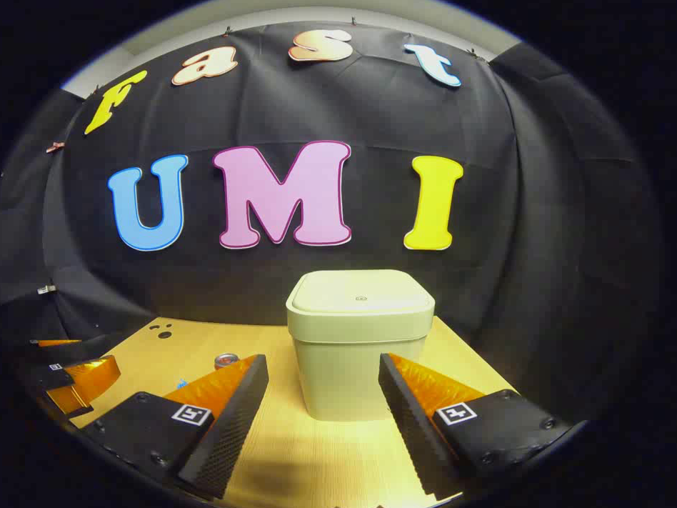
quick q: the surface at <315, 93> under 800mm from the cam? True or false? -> true
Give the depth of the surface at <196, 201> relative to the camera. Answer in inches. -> 20.4
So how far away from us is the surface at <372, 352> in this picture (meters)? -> 0.259
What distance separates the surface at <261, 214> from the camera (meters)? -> 0.552
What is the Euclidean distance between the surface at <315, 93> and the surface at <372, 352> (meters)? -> 0.647
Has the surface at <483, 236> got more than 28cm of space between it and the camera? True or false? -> true
